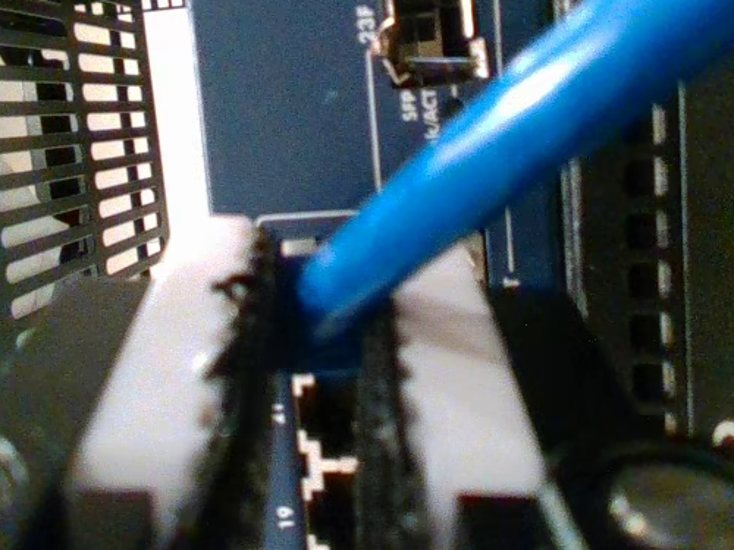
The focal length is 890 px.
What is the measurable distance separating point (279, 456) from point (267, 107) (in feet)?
0.156

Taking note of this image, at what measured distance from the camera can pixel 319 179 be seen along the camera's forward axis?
0.378 feet

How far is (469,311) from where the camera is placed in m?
0.085

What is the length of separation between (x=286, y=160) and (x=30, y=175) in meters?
0.305

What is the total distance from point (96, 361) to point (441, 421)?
30 millimetres

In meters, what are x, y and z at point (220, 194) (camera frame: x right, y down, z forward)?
(-0.019, -0.011, 0.116)

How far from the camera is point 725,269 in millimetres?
104

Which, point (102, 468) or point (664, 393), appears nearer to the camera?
point (102, 468)

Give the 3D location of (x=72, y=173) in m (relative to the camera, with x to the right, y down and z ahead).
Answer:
(-0.142, -0.049, 0.428)

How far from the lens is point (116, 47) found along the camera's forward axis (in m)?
0.513

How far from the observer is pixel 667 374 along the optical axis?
4.25 inches

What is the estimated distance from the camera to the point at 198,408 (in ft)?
0.230

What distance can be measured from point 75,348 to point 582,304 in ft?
0.195

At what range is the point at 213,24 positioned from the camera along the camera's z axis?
111 millimetres

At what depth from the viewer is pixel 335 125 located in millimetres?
113

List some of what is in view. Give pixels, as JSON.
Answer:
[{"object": "cable", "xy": [524, 104]}]

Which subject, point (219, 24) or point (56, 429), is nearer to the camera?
point (56, 429)

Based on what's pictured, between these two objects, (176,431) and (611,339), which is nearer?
(176,431)
